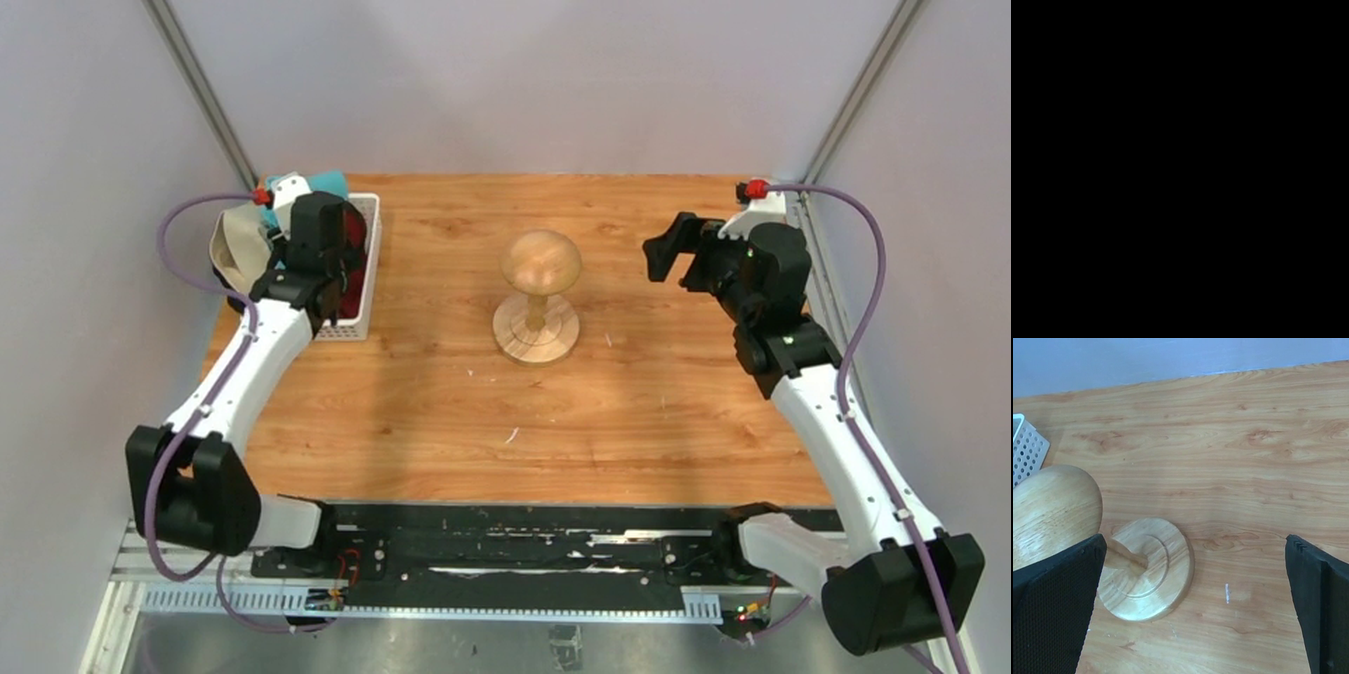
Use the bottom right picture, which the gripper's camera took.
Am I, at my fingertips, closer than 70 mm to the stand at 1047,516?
Nope
